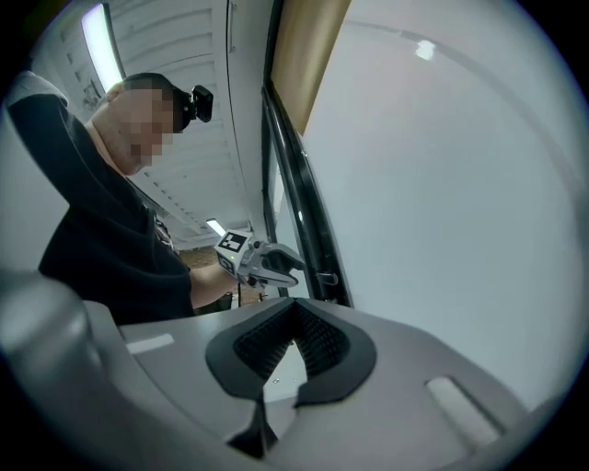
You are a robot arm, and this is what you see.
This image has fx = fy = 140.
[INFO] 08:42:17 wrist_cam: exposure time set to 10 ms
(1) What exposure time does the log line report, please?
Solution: The log line reports an exposure time of 10 ms.
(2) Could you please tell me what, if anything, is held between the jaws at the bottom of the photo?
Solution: Nothing that can be seen
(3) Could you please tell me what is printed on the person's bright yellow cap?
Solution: The person's cap is actually dark rather than bright yellow, and no print can be made out on it.
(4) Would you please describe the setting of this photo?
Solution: It appears to be an indoor space with a pale ceiling and bright, long light fixtures.
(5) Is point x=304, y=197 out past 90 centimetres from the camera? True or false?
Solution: False.
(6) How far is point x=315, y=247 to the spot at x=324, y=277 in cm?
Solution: About 10.5 centimetres.
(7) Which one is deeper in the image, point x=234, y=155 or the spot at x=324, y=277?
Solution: Point x=234, y=155.
